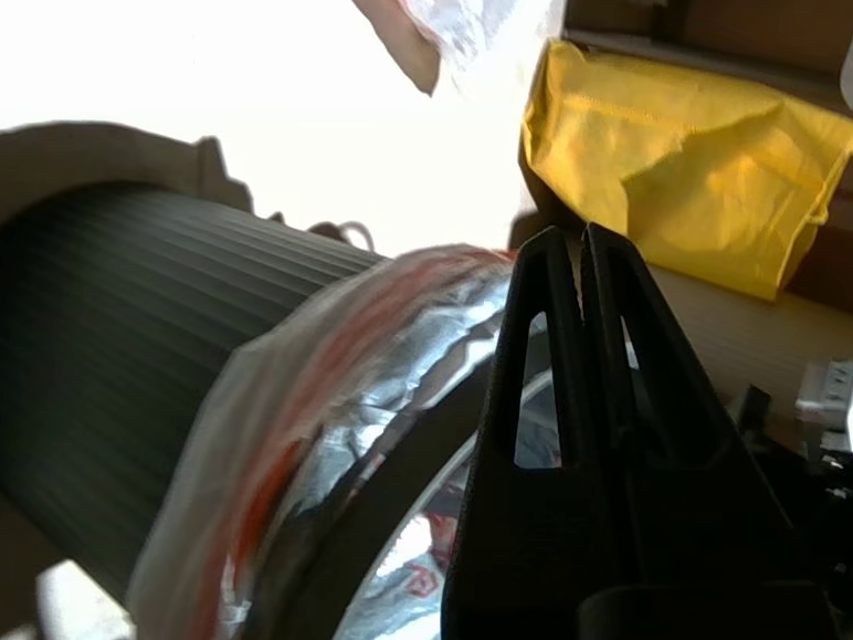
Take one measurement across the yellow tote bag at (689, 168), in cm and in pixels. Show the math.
Real span ≈ 34.5 cm
Edge pixels: (524, 113), (827, 214)
Span in pixels = √((827 - 524)² + (214 - 113)²) = 319 px
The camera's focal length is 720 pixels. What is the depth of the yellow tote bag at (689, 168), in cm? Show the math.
Depth = focal length · real span / span in pixels = 720 · 34.5 / 319 = 77.9 cm
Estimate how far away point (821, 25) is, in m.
0.842
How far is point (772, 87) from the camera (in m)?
0.718
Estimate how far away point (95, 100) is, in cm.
39.7
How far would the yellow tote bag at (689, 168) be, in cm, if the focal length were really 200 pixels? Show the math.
Depth = focal length · real span / span in pixels = 200 · 34.5 / 319 = 21.6 cm
